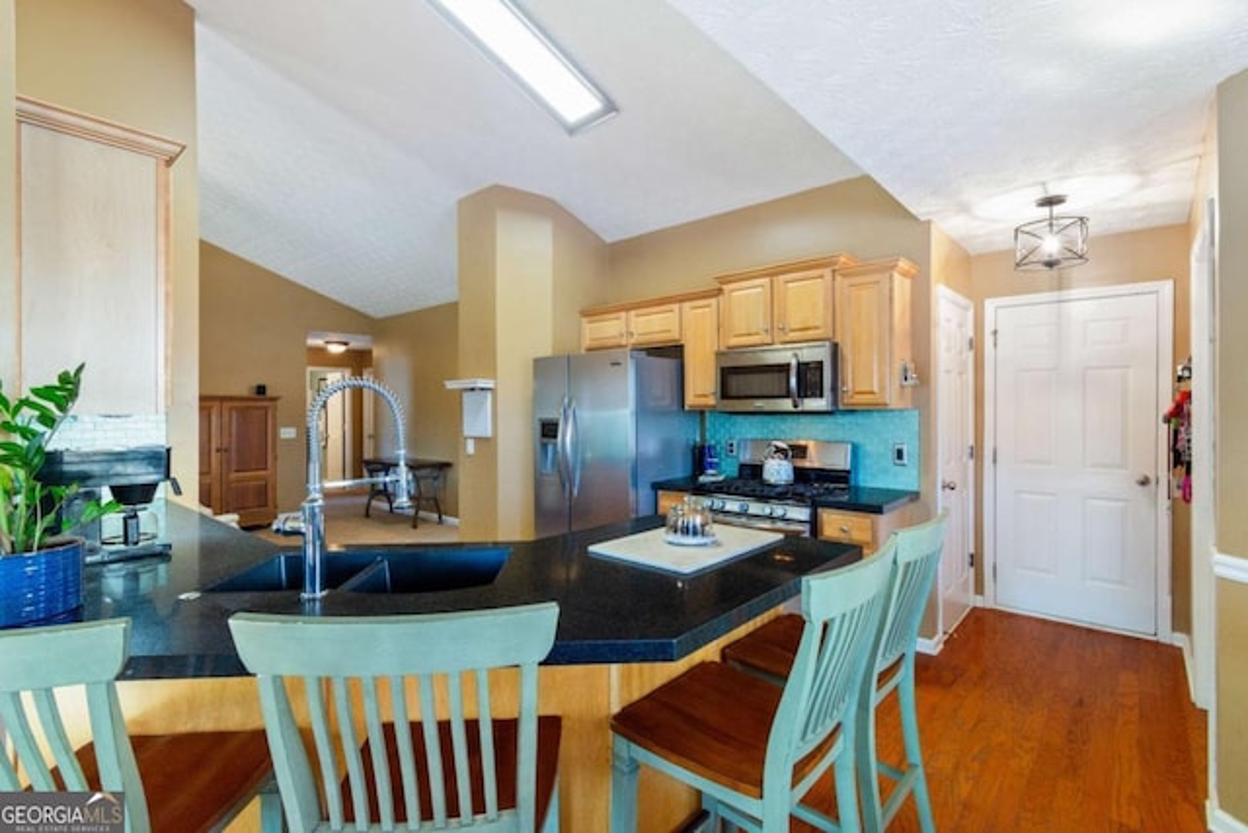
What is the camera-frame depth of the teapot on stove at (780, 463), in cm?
382.0
